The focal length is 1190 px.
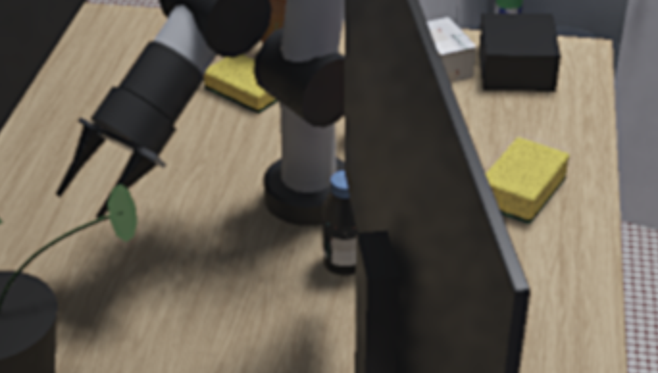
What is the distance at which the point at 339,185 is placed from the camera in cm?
124.8

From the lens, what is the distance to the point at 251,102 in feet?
5.108

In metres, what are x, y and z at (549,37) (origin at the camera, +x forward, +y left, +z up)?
(1.599, -0.293, 0.198)

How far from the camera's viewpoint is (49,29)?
5.467 ft

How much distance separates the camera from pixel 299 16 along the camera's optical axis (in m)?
1.246

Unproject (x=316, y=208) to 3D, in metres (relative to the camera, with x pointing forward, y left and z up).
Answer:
(1.355, 0.014, -0.025)

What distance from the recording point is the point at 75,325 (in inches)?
49.01

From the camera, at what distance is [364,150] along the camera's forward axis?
1039 millimetres

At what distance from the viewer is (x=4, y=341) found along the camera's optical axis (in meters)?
1.068

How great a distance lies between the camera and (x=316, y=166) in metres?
1.349

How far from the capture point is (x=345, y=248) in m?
1.283
